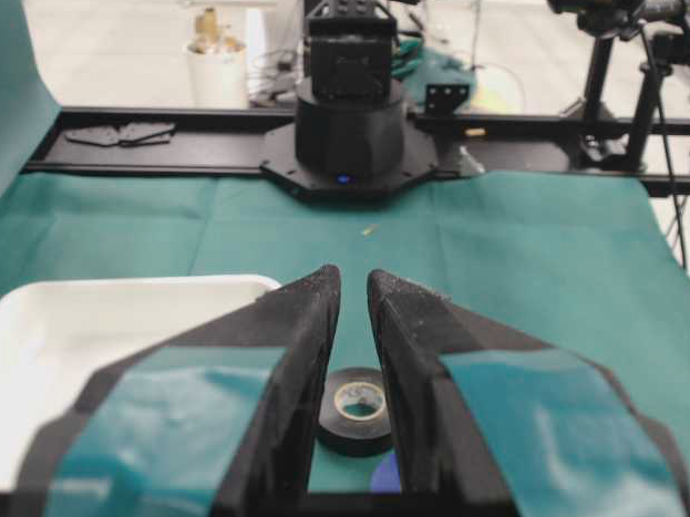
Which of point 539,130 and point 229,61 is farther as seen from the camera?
point 229,61

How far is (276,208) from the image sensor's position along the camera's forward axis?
753 millimetres

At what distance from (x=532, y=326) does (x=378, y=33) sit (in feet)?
1.086

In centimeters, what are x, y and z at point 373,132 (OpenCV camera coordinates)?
(3.0, -13.4, 74.6)

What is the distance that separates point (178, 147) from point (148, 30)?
9.792 ft

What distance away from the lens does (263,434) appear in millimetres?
85

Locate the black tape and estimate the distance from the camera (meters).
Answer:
(357, 409), 0.514 meters

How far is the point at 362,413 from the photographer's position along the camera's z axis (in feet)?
1.672

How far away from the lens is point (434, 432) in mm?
98

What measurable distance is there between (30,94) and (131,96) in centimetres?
209.6

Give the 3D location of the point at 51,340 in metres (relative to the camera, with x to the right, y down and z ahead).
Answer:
(-0.236, 0.066, 0.563)

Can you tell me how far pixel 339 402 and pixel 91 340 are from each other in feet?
0.701

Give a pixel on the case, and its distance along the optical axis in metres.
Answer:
[104,327], 0.571 metres

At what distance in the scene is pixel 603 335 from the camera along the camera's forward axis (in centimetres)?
58.9

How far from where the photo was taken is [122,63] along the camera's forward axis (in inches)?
122.54

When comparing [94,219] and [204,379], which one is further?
[94,219]

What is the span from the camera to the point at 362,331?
58.9cm

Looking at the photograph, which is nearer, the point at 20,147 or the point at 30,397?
the point at 30,397

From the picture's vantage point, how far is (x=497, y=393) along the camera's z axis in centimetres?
9.0
